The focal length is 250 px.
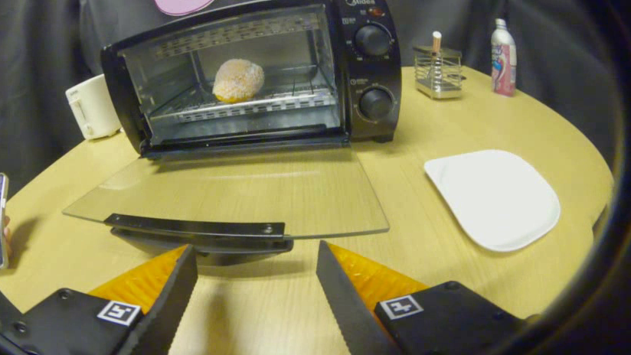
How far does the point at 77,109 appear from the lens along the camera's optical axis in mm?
342

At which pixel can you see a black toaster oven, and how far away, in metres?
(259,72), 0.264 metres

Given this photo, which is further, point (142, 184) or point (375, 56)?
point (142, 184)

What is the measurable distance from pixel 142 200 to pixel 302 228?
177 mm

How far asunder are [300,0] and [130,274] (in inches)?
10.66

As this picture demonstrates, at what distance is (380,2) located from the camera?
6.87 inches

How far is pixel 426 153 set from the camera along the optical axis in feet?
0.923

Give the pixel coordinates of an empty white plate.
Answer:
[494, 198]

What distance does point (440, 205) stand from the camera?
0.697ft

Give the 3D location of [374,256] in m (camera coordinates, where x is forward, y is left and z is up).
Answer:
(0.175, -0.046, -0.067)

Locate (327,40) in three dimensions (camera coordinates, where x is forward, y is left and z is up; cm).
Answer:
(22.1, -2.0, 15.7)

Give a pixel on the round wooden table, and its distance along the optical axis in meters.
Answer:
(259, 324), 0.130 meters

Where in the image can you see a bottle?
(503, 56)

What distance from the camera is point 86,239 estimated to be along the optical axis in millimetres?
172

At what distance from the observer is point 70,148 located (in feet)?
1.826

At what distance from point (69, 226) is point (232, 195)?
8.42 inches

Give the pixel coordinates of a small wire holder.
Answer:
[438,70]

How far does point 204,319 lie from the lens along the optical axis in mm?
127

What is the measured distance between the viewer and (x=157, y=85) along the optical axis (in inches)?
10.47

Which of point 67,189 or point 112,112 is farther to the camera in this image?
point 112,112

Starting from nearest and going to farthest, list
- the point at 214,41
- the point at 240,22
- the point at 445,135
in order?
the point at 240,22, the point at 214,41, the point at 445,135

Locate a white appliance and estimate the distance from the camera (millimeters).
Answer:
(91, 107), 351 millimeters

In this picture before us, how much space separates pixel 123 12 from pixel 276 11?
80.3 cm
